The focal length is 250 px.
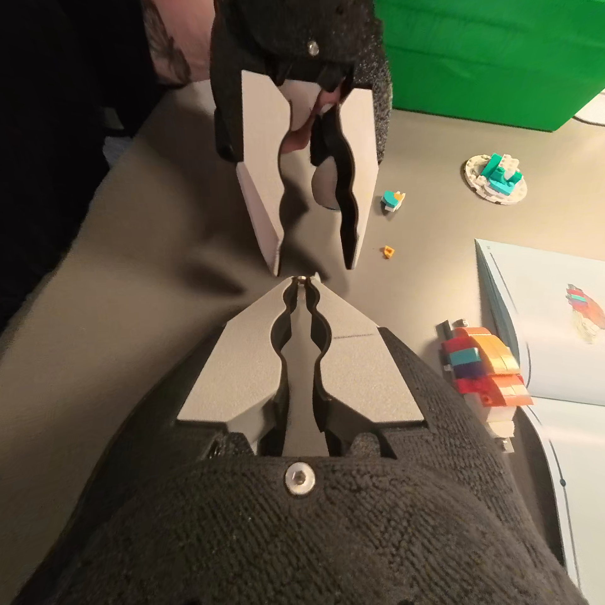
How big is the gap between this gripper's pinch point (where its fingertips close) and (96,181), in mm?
173

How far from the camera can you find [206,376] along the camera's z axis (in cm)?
7.7

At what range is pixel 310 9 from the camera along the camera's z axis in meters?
0.123

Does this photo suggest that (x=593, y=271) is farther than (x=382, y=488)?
Yes

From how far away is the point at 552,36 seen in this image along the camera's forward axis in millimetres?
221

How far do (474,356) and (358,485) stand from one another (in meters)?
0.131

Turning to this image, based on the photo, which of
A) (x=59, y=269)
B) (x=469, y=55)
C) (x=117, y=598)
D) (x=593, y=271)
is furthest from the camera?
(x=469, y=55)

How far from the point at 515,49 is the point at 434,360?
0.966 ft

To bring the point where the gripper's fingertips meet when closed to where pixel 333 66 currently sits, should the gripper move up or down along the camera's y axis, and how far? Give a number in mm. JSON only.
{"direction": "up", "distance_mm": 112}

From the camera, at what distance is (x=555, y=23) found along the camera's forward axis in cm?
21.2

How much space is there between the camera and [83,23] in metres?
0.175

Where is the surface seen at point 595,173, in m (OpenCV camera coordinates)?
(0.327, -0.144, 0.283)

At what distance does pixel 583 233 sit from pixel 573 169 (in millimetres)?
98

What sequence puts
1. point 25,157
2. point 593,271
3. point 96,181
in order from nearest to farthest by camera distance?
point 25,157 → point 96,181 → point 593,271

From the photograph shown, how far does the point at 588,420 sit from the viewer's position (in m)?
0.156

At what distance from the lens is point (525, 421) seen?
0.158 m

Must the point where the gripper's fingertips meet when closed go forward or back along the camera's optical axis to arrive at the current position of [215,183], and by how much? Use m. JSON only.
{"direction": "forward", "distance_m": 0.053}

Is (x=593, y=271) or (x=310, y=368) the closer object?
(x=310, y=368)

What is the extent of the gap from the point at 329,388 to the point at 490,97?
0.367 m

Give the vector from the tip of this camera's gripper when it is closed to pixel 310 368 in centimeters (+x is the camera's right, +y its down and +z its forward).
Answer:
(0.5, 5.4, 0.2)

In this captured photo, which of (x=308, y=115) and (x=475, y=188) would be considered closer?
(x=308, y=115)

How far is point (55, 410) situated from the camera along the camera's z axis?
5.11 inches

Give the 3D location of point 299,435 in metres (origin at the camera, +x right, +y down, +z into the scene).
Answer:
(-0.002, 0.073, 0.140)

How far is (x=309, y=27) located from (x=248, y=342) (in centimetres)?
15.4

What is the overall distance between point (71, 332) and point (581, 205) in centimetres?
44.4

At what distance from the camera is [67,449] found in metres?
0.124

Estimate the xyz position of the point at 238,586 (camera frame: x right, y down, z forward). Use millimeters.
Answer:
(-10, 43, 38)
